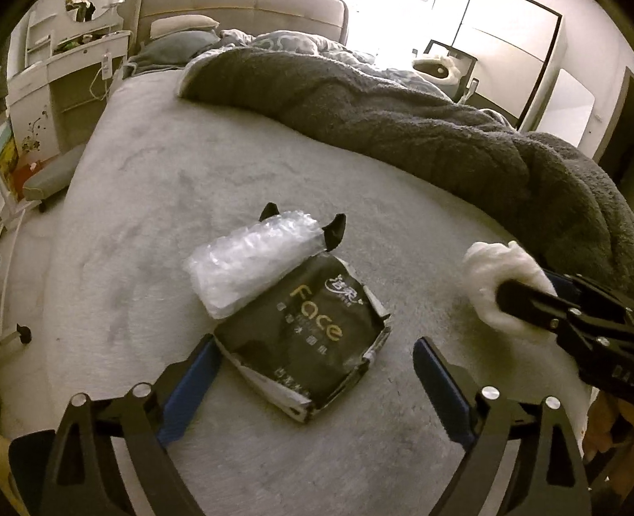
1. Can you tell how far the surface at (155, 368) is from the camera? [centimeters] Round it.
I'd say 9 cm.
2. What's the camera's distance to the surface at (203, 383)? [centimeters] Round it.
Roughly 9 cm.
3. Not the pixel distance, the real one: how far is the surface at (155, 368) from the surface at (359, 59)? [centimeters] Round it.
About 174 cm, straight-line.
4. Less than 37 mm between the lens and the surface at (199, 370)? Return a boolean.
false
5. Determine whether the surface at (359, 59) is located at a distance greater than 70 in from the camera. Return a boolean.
false
